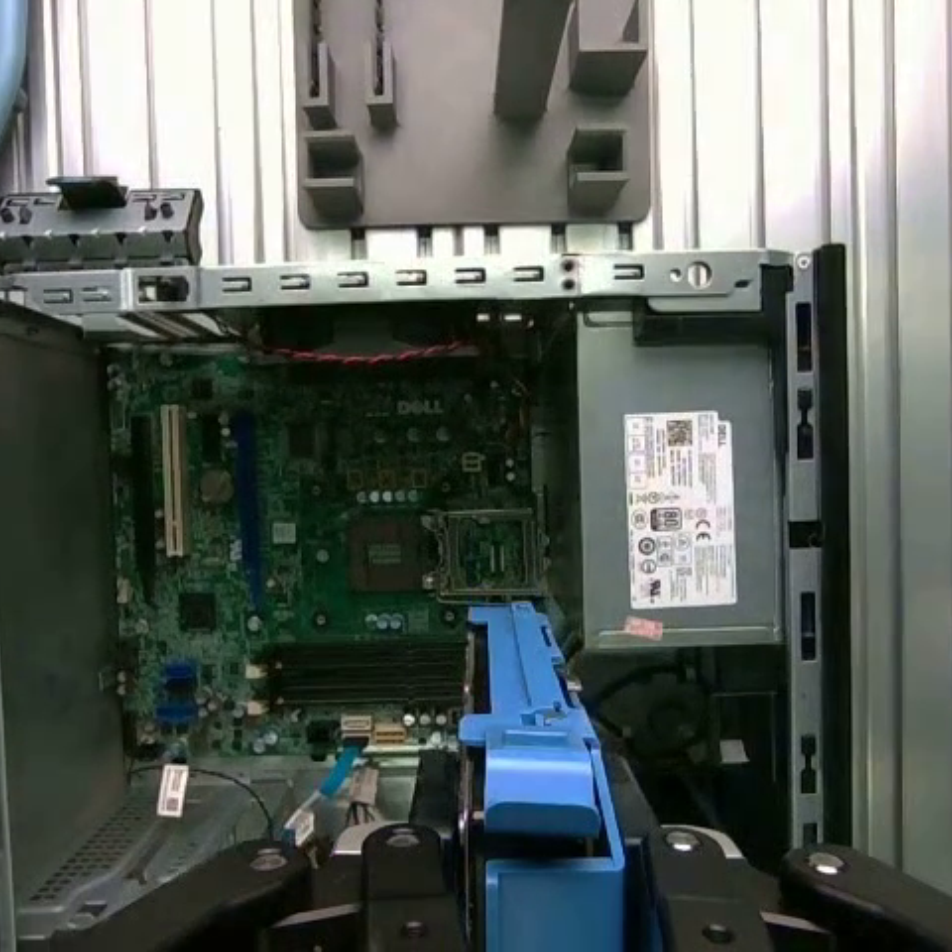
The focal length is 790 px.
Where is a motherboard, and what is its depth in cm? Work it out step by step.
Position in the image: (320, 514)
Opposite edges: (118, 553), (540, 553)
Apparent size = 540 − 118 = 422 px
Physical size ≈ 24.4 cm
Depth = focal length × physical size ÷ apparent size = 790 × 24.4 ÷ 422 = 45.7 cm
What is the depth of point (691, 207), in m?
0.463
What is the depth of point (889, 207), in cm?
46.3
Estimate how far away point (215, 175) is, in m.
0.462
